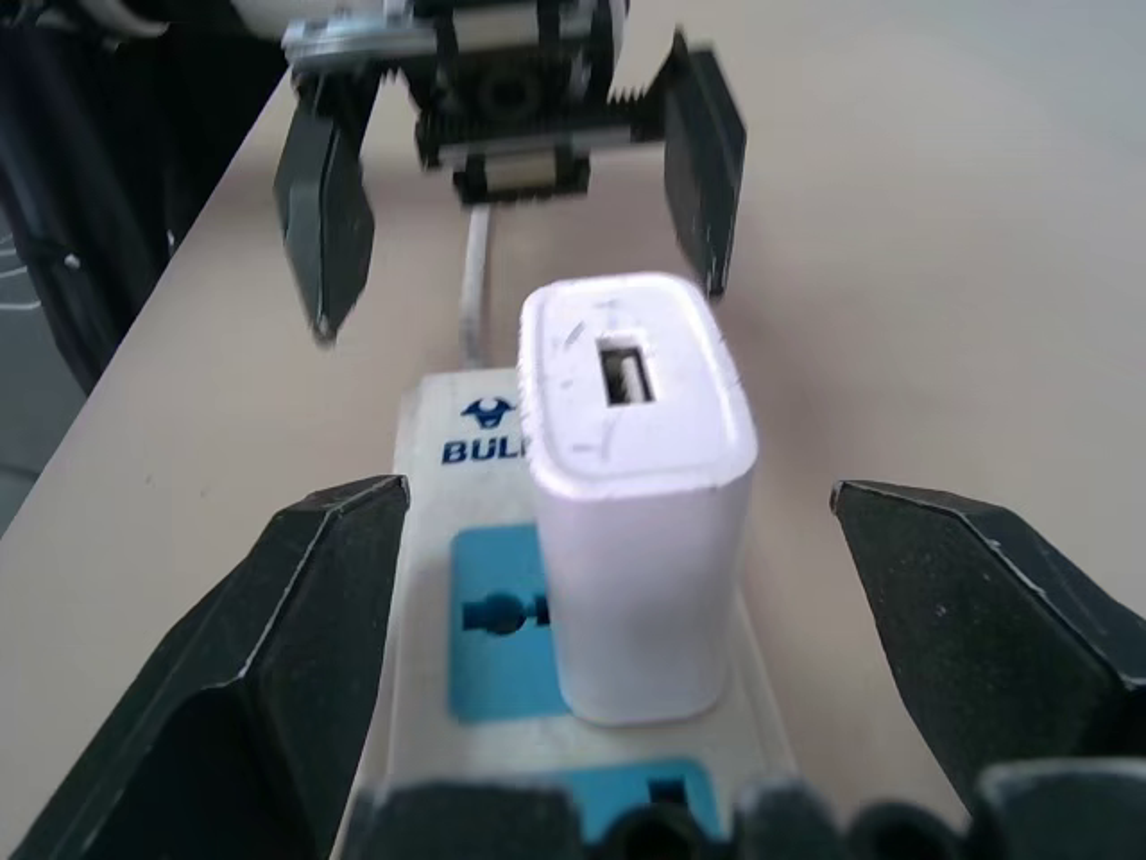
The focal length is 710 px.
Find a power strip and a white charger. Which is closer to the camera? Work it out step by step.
Power strip: pixel (471, 708), depth ≈ 10.4 cm
White charger: pixel (634, 404), depth ≈ 8.4 cm
Compare the depths: 8.4 < 10.4
Closer to the camera: white charger
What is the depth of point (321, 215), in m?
0.138
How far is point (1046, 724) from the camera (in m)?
0.063
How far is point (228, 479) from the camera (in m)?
0.176
